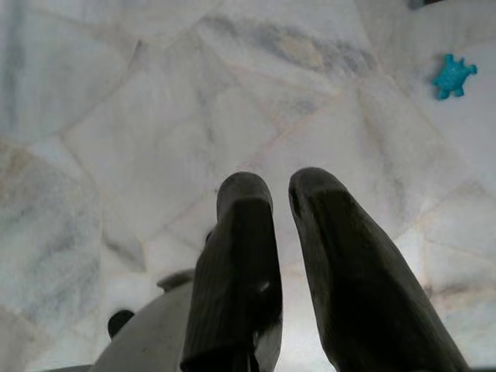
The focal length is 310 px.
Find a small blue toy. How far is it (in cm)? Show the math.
Pixel: (451, 75)
Edge pixels: (443, 99), (463, 59)
Size in pixels = √((463 - 443)² + (99 - 59)²) = 45 px
True size ≈ 8.8 cm
Distance from the camera = focal length × true size / size in pixels = 310 × 8.8 / 45 = 60.6 cm
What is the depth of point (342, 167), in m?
0.637
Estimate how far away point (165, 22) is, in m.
0.678
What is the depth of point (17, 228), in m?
0.669
